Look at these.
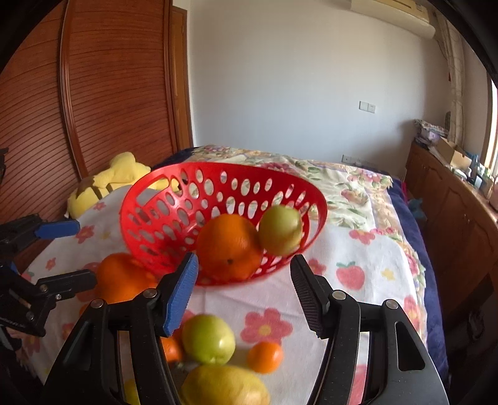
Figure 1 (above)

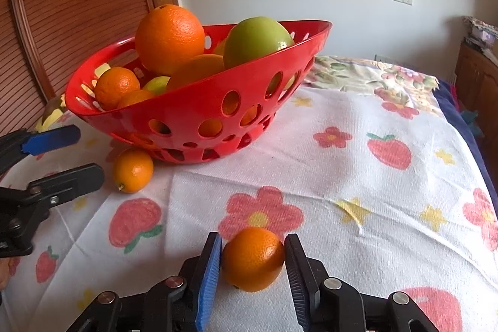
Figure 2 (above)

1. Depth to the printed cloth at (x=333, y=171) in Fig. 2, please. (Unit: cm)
17.9 cm from the camera.
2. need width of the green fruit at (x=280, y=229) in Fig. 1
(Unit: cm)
The green fruit at (x=280, y=229) in Fig. 1: about 4.6 cm.
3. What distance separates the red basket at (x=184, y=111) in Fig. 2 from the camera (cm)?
It's roughly 11.1 cm from the lens.
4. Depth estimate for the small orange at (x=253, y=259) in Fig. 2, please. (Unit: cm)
Its depth is about 10.6 cm.
